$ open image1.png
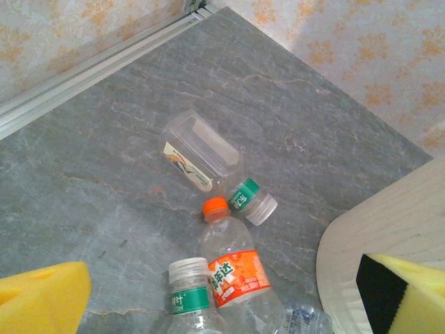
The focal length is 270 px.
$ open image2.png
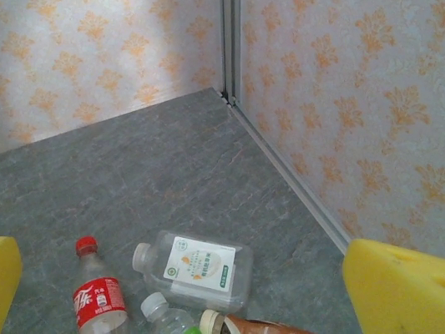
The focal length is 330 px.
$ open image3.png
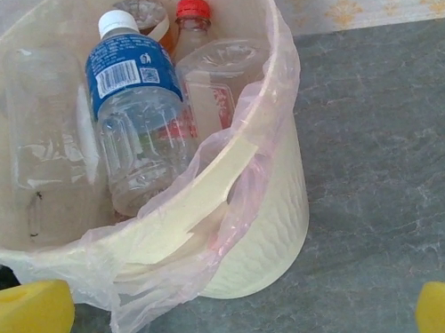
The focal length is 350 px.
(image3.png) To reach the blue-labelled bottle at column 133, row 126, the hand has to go left.
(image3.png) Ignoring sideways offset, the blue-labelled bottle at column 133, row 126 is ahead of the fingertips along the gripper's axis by 14.0 cm.
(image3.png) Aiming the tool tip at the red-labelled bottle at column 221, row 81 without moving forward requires 1.4 cm to the left and 2.5 cm up.
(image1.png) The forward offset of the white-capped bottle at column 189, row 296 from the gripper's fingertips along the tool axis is 10.5 cm.
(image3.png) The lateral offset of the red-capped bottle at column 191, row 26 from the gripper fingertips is 4.7 cm to the left.
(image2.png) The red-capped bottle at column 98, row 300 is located 37.1 cm from the end effector's fingertips.
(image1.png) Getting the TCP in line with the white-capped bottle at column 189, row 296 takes 3.0 cm to the left and 14.3 cm down.
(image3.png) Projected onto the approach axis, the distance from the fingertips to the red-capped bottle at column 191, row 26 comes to 26.2 cm.
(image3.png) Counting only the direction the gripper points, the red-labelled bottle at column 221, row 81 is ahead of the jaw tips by 15.5 cm.
